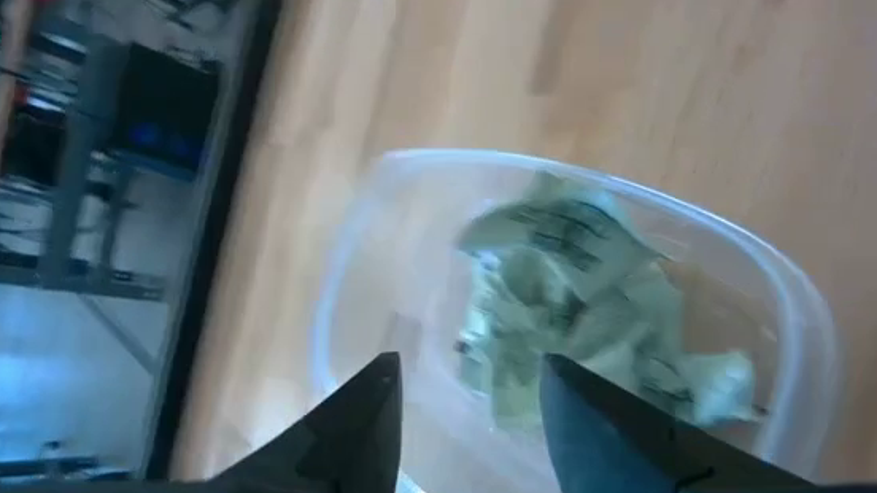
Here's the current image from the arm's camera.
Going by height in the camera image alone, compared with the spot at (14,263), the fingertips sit lower.
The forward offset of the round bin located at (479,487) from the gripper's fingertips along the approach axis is 0.05 m.
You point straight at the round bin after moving 0.01 m to the right and 0.07 m down.
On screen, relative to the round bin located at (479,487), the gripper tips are higher.
